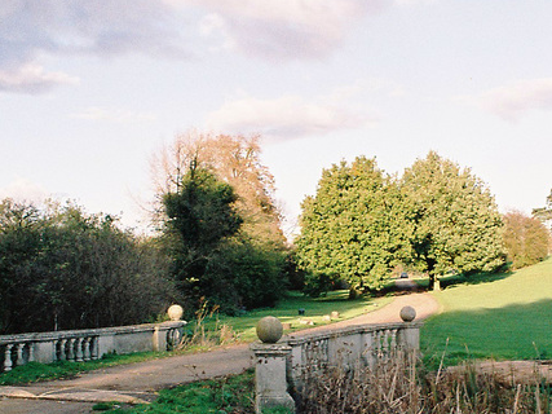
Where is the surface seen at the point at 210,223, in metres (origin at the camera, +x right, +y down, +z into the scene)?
(-3.27, 0.90, 30.29)

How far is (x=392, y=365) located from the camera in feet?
31.9

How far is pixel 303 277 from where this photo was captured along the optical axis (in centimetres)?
4464

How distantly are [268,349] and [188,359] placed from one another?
17.5ft

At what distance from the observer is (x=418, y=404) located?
8306 millimetres

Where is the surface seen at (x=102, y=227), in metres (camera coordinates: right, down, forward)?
(-5.17, 0.67, 18.46)

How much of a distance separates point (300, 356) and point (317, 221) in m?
29.6

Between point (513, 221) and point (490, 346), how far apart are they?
4910cm

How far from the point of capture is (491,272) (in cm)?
4885

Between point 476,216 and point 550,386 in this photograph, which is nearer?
point 550,386

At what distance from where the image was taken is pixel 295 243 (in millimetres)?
40513

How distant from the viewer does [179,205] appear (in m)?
30.1

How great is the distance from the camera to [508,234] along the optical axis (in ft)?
168

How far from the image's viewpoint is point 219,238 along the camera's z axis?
31.0m

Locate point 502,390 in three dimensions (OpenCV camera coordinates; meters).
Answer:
(4.02, 3.26, 9.44)

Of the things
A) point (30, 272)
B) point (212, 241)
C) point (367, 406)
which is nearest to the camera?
point (367, 406)

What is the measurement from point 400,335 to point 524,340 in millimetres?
4811

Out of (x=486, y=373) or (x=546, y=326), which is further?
(x=546, y=326)

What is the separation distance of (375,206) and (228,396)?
103 ft

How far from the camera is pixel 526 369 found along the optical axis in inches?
397

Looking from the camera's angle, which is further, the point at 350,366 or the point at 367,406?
the point at 350,366

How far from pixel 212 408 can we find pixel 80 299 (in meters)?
9.56

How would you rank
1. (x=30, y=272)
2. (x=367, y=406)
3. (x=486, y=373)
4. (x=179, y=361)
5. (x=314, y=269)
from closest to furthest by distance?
(x=367, y=406)
(x=486, y=373)
(x=179, y=361)
(x=30, y=272)
(x=314, y=269)
